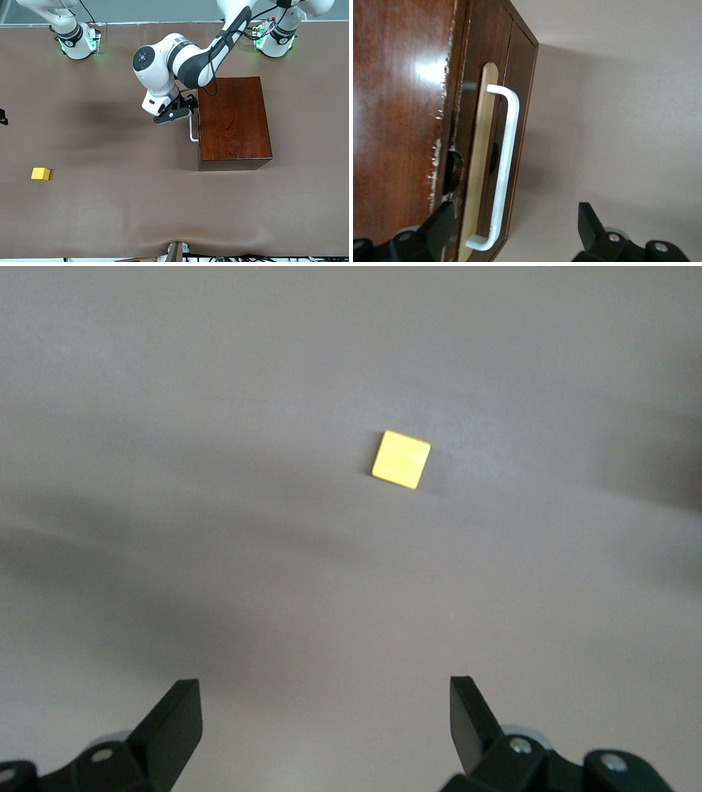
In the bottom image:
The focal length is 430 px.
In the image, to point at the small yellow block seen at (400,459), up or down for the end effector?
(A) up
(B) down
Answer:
A
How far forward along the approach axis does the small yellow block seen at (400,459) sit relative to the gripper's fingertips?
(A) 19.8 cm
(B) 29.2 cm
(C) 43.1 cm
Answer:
B
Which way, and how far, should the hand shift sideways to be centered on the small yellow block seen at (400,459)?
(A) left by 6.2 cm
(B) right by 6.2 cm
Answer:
B
